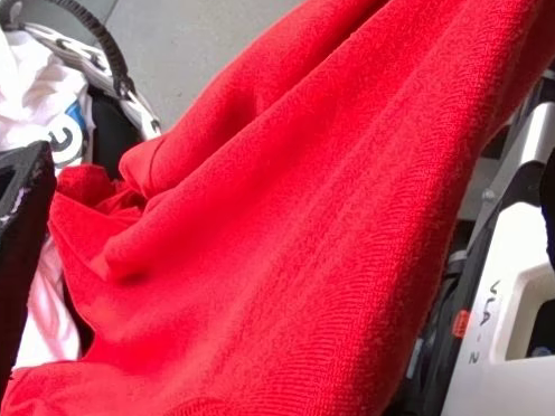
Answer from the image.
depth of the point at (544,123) 56.9 centimeters
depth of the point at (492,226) 57.1 centimeters
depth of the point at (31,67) 65.7 centimeters
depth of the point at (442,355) 55.6 centimeters
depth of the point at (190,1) 110.5 centimeters
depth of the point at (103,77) 69.1 centimeters
